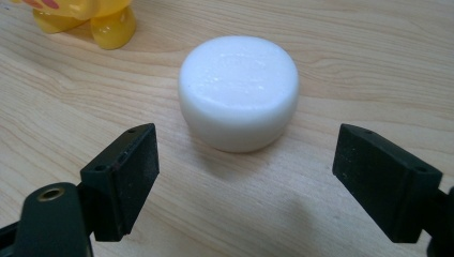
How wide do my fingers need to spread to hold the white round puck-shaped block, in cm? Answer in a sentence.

A gripper closing on the white round puck-shaped block needs an opening of about 6.0 cm.

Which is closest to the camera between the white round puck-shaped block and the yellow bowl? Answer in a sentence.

Between the yellow bowl and the white round puck-shaped block, the nearer to the camera turns out to be the white round puck-shaped block.

